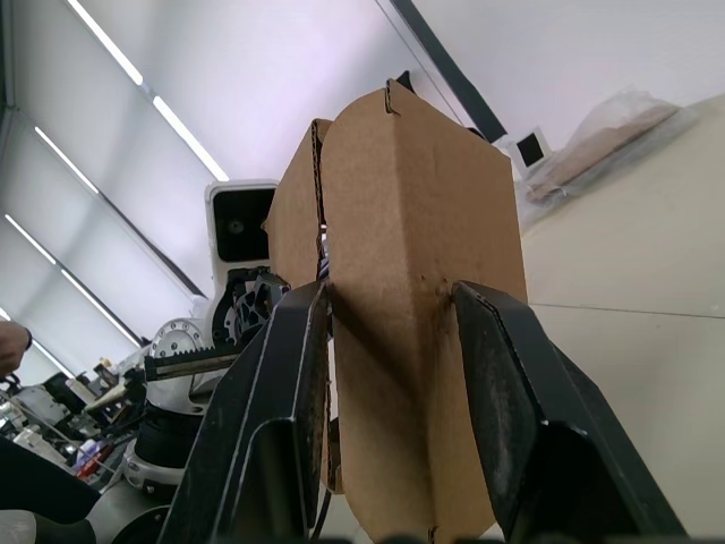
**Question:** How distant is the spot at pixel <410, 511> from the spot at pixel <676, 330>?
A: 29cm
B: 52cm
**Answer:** A: 29cm

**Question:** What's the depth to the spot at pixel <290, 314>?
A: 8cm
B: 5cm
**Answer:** A: 8cm

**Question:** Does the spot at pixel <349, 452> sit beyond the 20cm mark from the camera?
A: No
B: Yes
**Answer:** A: No

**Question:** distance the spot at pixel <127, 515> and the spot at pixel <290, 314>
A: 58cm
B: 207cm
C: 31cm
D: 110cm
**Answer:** C: 31cm

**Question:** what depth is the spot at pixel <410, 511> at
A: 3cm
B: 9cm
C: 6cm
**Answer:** B: 9cm

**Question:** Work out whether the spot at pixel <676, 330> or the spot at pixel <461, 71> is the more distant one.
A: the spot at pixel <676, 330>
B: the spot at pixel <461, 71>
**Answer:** B: the spot at pixel <461, 71>

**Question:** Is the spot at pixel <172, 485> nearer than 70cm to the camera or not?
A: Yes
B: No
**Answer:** A: Yes

